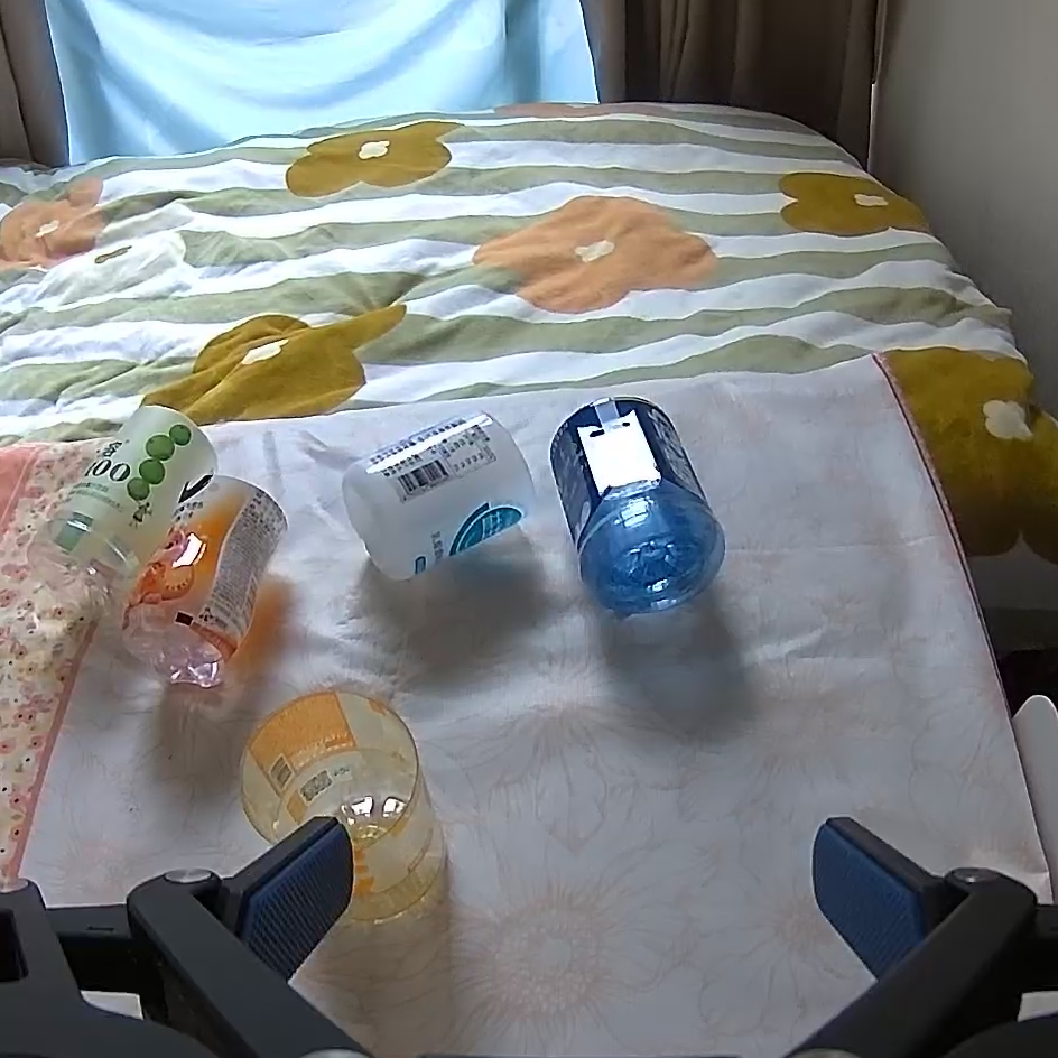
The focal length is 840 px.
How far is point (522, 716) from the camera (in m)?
0.357
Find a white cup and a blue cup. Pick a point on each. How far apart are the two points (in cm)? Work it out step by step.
White cup: at (444, 493), depth ≈ 36.7 cm
Blue cup: at (640, 516), depth ≈ 35.2 cm
Difference in the image plane ≈ 8.7 cm
Depth difference = 36.7 − 35.2 = 1.5 cm
Distance = √(difference in the image plane² + depth difference²) = √(8.7² + 1.5²) = 8.8 cm
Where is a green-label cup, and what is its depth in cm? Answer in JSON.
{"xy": [136, 493], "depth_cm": 37.4}
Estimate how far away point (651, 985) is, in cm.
28.8
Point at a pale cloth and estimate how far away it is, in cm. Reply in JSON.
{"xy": [679, 751], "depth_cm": 34.6}
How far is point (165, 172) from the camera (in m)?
1.127
